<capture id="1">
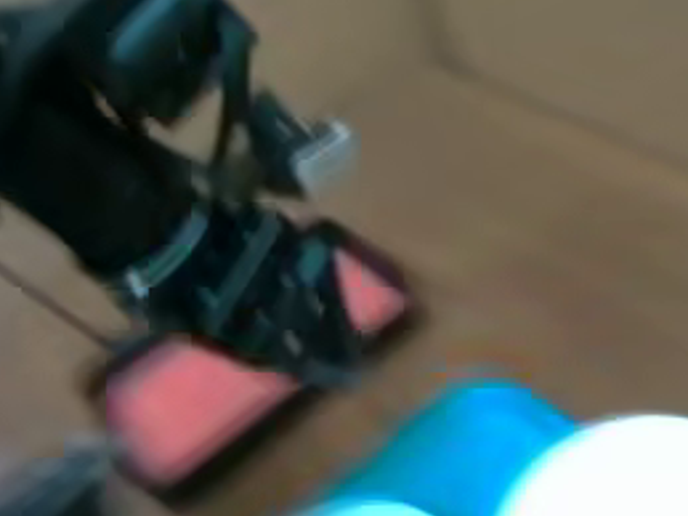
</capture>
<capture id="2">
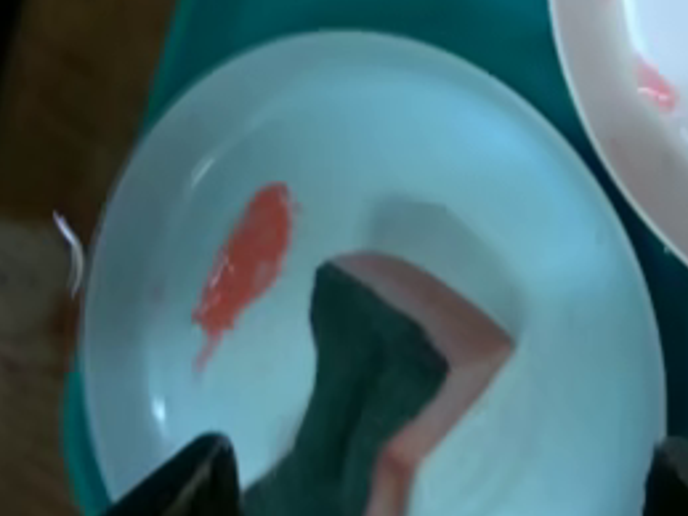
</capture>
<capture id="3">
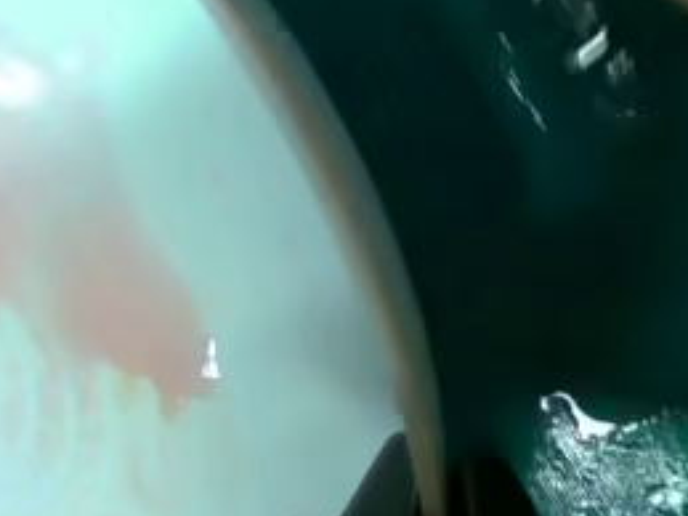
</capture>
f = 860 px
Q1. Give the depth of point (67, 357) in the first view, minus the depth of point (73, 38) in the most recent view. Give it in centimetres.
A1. 76

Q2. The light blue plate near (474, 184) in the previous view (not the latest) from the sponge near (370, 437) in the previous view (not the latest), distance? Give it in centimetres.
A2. 7

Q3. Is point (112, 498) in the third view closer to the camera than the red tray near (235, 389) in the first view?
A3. yes

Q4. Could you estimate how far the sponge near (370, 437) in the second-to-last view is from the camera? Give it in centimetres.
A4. 23

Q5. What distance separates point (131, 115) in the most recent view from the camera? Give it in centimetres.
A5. 10

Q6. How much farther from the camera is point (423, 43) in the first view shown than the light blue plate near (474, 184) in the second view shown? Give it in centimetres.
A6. 84

